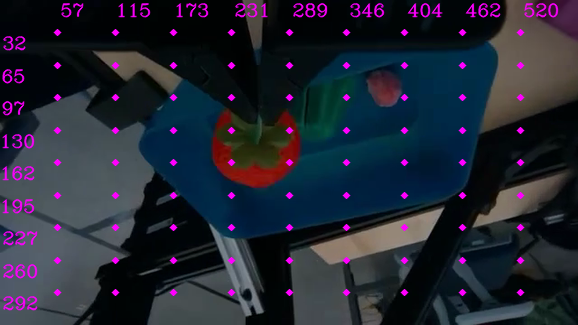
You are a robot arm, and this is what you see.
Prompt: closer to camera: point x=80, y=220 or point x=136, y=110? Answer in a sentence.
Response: Point x=136, y=110 is nearer.

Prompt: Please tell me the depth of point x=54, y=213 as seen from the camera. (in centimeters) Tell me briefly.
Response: Depth: 138.6 centimetres.

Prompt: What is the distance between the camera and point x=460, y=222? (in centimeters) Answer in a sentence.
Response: It's about 23.3 centimetres away.

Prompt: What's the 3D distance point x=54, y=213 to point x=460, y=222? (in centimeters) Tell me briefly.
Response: 171.5 centimetres

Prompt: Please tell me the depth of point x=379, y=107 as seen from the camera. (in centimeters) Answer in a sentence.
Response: That's 22.1 centimetres.

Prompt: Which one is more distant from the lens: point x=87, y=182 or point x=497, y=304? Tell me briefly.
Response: point x=87, y=182

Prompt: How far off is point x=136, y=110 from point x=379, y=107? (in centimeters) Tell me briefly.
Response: approx 17.8 centimetres

